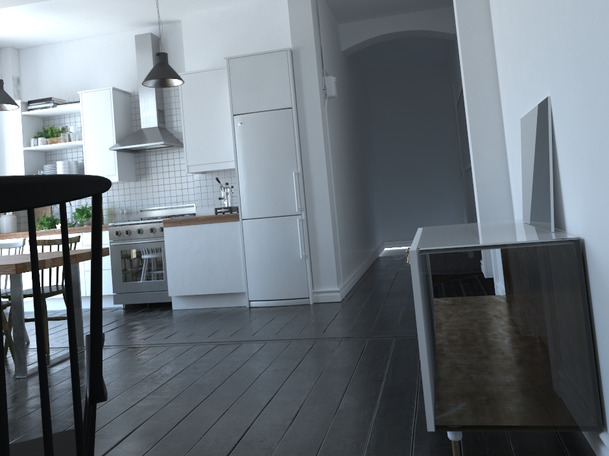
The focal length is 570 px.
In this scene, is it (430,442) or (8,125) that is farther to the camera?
(8,125)

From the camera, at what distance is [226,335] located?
14.2 ft

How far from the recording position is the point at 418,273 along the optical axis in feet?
6.59

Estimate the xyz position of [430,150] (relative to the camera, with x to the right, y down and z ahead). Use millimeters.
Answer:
(2151, -1324, 9692)

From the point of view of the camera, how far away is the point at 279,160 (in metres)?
5.24

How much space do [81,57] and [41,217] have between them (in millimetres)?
1962

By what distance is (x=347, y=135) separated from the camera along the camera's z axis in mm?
6770

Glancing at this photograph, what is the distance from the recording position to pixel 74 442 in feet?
4.89

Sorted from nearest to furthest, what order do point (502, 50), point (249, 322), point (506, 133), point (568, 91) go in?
point (568, 91) < point (502, 50) < point (506, 133) < point (249, 322)

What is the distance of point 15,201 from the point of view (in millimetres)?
789

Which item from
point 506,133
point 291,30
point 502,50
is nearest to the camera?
point 502,50

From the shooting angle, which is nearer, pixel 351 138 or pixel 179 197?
pixel 179 197

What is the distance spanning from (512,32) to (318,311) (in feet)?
9.52

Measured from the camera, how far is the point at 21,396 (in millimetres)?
3268

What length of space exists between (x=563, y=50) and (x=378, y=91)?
8220mm

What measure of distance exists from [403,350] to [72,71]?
525 cm

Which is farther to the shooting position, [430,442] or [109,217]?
[109,217]

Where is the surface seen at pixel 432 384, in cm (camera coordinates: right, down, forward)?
(168, 205, 782)

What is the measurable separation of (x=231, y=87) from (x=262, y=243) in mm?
1512

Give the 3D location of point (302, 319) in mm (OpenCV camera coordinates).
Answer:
(-16, 722, 4647)

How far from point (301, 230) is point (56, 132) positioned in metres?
3.38

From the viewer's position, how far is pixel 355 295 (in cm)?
553

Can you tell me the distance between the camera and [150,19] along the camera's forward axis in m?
6.11
